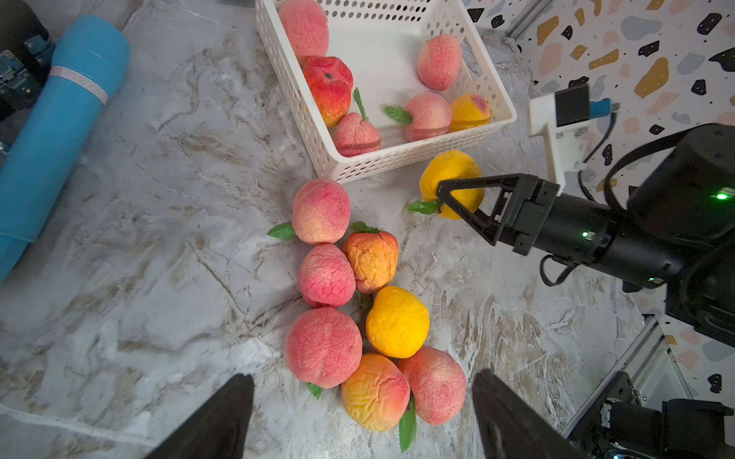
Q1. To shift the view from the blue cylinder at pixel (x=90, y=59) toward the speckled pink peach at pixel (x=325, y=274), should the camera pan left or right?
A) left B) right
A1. B)

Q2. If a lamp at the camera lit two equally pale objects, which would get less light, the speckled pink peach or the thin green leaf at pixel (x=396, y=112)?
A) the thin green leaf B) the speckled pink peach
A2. A)

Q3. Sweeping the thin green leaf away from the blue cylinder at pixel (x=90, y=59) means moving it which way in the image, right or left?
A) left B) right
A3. B)

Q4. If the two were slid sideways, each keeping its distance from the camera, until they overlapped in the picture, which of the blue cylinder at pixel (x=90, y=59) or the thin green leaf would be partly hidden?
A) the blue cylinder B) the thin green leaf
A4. B)

